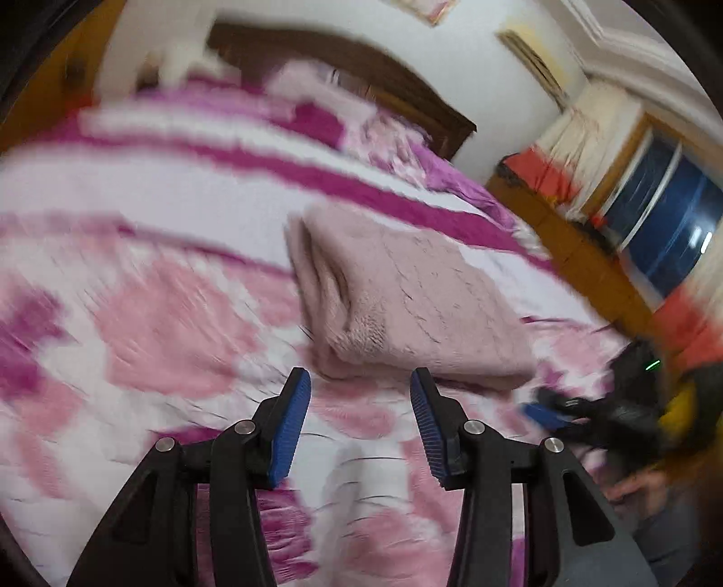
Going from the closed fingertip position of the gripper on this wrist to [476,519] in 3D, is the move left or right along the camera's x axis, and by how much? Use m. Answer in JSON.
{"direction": "right", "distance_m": 0.025}

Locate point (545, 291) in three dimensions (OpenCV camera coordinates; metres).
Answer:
(0.430, -0.028, 0.549)

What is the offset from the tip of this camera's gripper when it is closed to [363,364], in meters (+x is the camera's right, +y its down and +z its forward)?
(0.001, 0.003, 0.037)

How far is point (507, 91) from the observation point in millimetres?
1582

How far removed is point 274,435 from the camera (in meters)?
0.07

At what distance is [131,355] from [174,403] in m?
0.04

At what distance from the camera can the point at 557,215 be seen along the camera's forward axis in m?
1.58

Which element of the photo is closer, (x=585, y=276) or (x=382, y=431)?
(x=382, y=431)

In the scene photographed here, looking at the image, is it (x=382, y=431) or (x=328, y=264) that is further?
(x=328, y=264)

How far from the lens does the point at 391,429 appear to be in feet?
0.54

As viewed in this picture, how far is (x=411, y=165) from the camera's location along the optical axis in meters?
0.83

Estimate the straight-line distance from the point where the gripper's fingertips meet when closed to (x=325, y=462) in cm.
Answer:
5.5

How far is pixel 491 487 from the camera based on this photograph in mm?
51

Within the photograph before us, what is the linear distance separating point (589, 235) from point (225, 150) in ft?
6.89

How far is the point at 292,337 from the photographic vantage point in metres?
0.18

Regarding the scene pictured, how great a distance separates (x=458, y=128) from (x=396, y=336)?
2.29 metres

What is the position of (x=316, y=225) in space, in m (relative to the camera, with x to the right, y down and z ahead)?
(-0.040, -0.070, 0.243)

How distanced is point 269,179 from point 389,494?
402mm

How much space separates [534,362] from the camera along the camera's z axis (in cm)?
24.0

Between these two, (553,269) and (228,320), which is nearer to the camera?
(228,320)

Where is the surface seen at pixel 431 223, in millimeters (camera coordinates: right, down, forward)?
(147, -166, 552)

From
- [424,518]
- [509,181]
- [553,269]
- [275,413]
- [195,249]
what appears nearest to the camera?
[275,413]

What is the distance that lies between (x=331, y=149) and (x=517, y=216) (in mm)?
1839

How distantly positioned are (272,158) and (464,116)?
6.644 feet

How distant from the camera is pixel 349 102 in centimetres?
137.0

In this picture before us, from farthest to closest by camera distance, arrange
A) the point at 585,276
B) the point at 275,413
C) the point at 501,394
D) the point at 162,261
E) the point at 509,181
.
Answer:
the point at 509,181
the point at 585,276
the point at 501,394
the point at 162,261
the point at 275,413

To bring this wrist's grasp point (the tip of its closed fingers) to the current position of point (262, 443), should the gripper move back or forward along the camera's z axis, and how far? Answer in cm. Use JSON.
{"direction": "back", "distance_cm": 5.9}
